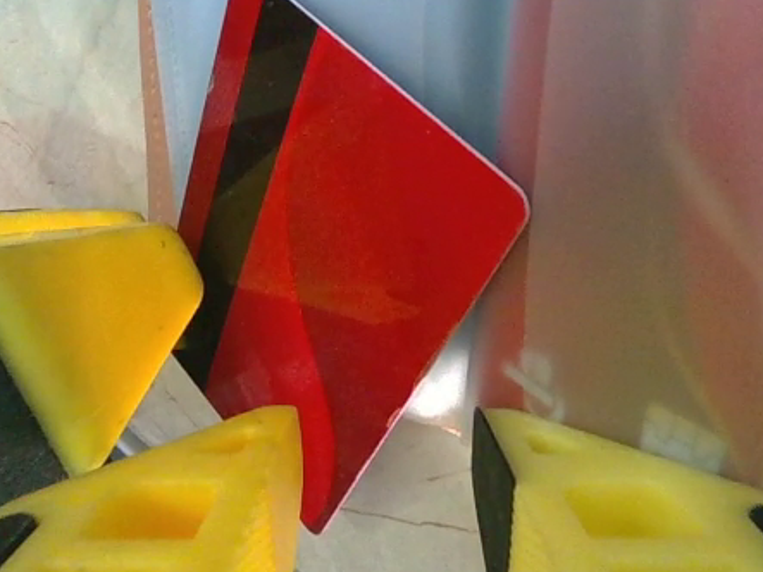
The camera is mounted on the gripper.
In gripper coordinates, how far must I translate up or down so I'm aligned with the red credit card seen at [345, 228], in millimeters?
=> up by 23 mm
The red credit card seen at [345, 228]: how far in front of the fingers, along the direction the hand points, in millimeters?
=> 19 mm
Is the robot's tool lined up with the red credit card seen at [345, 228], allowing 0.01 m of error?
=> nope
